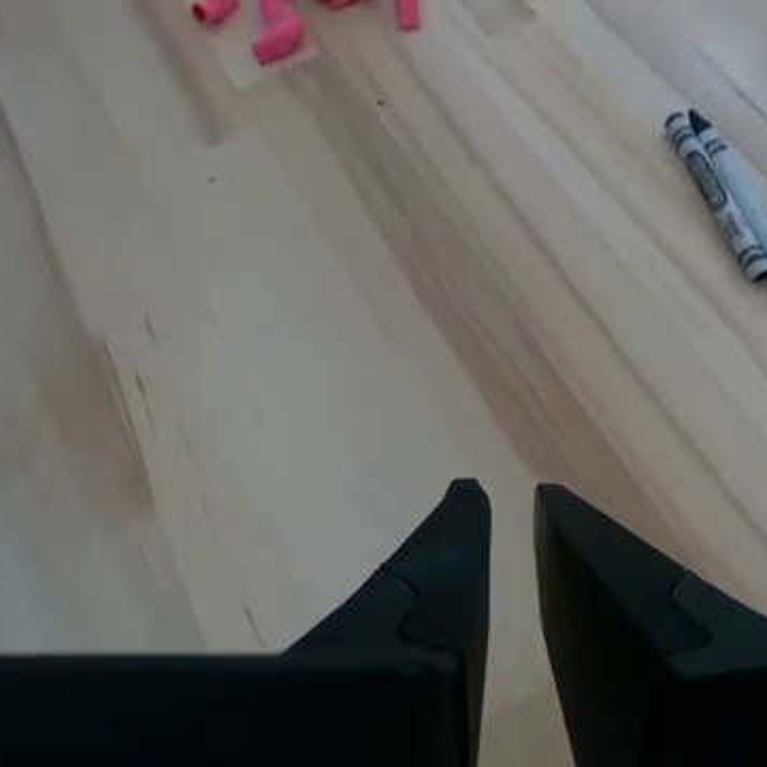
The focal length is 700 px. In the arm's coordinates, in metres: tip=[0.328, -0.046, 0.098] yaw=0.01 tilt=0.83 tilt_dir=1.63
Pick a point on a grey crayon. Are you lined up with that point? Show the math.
Grey crayon: pixel (751, 256)
Going straight down, the gripper lands at: (509, 617)
Gap right in the picture ≈ 0.090 m
Gap up in the picture ≈ 0.121 m
Picture right, in the arm's axes = (cos(yaw), sin(yaw)) = (cos(0.01), sin(0.01)) = (1.000, 0.010)
Picture up, in the arm's axes = (-sin(yaw), cos(yaw)) = (-0.010, 1.000)
Move = gap right × picture right + gap up × picture up = 0.090 × (1.000, 0.010) + 0.121 × (-0.010, 1.000) = (0.089, 0.122) m
New position = tip + move = (0.328, -0.046) + (0.089, 0.122) = (0.417, 0.076) m
Length of the move = √(0.089² + 0.122²) = 0.151 m
Lined up (within 0.02 m)? 0.151 ≥ 0.02, so no
